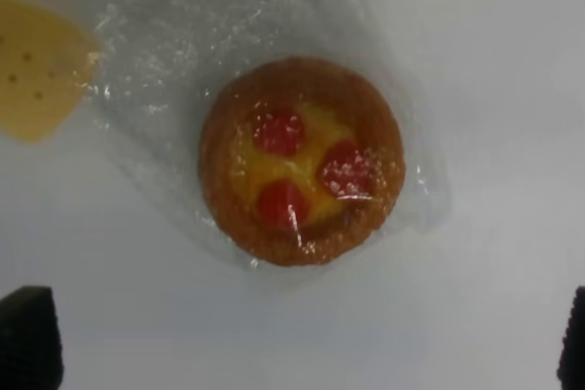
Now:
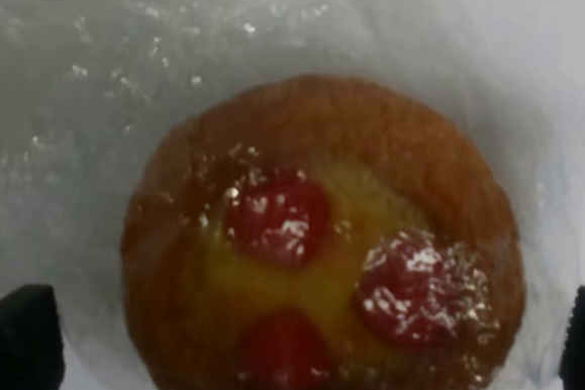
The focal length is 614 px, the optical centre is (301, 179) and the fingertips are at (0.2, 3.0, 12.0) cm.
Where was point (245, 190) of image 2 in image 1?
[263, 117]
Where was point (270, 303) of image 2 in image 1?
[275, 177]
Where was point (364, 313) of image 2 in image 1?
[322, 183]
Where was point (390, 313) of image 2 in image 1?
[335, 183]
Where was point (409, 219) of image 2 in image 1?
[346, 135]
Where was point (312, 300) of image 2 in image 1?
[296, 176]
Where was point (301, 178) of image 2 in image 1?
[293, 112]
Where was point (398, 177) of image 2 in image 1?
[341, 113]
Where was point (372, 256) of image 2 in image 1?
[327, 153]
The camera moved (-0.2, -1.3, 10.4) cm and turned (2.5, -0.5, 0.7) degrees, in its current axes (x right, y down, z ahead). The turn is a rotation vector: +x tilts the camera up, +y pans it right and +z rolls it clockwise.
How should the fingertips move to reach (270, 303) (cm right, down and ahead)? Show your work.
In image 1: (275, 177)
Lens distortion: small
Corrected for the turn = (275, 177) rotated by (-2.5, 0.5, -0.7) degrees = (280, 204)
Parallax in y = 204 - 303 = -99 px
Pixels from centre = 204 - 179 = 25 px
Depth = (focal length * move down - pixels from centre * move ahead) / parallax = (614 * (-1.3) - 25 * 10.4) / (-99) = (-798.2 - 260) / (-99) = -1058.2 / (-99) = 10.7 cm
Right of the camera = (x - centre x) * depth / focal length = (270 - 301) * 10.7 / 614 = -0.5 cm
Down from the camera = (y - centre y) * depth / focal length = (303 - 179) * 10.7 / 614 = 2.2 cm
Offset = (right, down, depth) - fingertips = (-0.5, 2.2, 10.7) - (0.2, 3.0, 12.0) = (-0.7, -0.8, -1.3) cm
Would closing now pinch that exact spot? maybe
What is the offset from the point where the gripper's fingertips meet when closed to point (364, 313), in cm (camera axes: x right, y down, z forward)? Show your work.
In image 1: (322, 183)
Lens distortion: small
Corrected for the turn = (322, 183) rotated by (-2.5, 0.5, -0.7) degrees = (328, 210)
Parallax in y = 210 - 313 = -103 px
Pixels from centre = 210 - 179 = 31 px
Depth = (focal length * move down - pixels from centre * move ahead) / parallax = (614 * (-1.3) - 31 * 10.4) / (-103) = (-798.2 - 322.4) / (-103) = -1120.6 / (-103) = 10.9 cm
Right of the camera = (x - centre x) * depth / focal length = (364 - 301) * 10.9 / 614 = 1.1 cm
Down from the camera = (y - centre y) * depth / focal length = (313 - 179) * 10.9 / 614 = 2.4 cm
Offset = (right, down, depth) - fingertips = (1.1, 2.4, 10.9) - (0.2, 3.0, 12.0) = (0.9, -0.6, -1.1) cm
Would closing now pinch that exact spot? maybe
